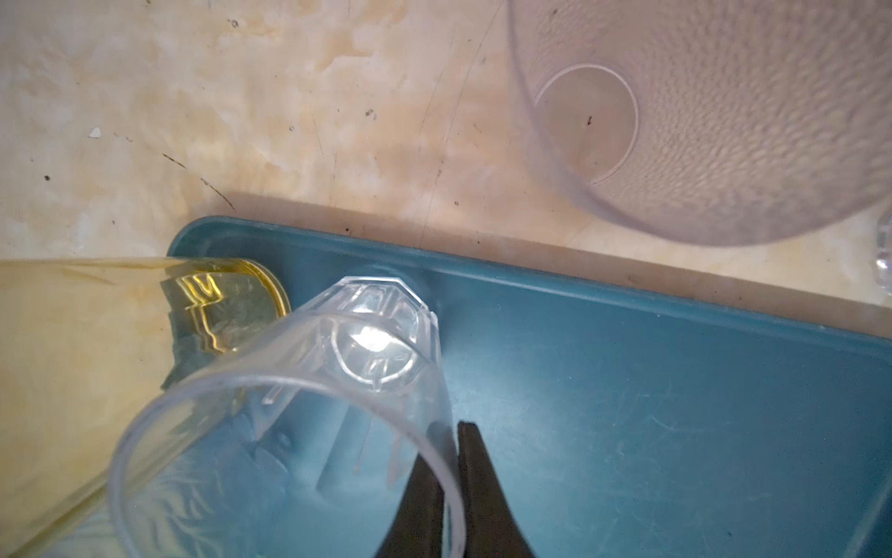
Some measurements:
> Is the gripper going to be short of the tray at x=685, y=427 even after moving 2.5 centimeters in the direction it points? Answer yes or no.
Yes
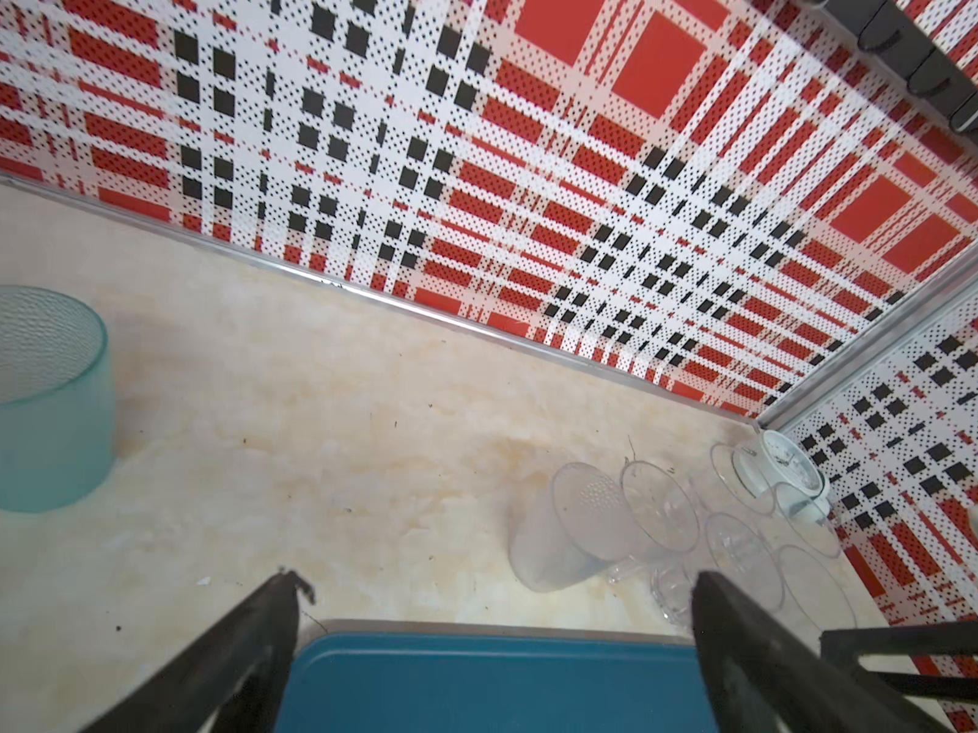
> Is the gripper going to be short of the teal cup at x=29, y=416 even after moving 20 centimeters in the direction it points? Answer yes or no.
No
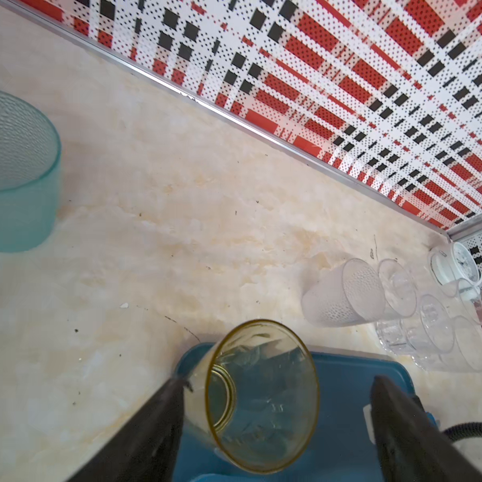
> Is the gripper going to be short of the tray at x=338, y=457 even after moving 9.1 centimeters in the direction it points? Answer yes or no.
Yes
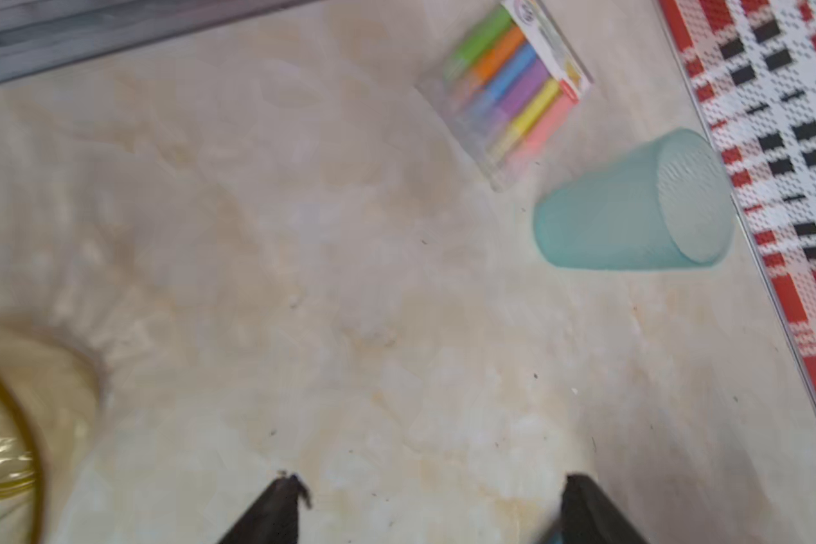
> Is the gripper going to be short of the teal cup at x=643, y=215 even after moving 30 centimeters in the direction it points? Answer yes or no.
No
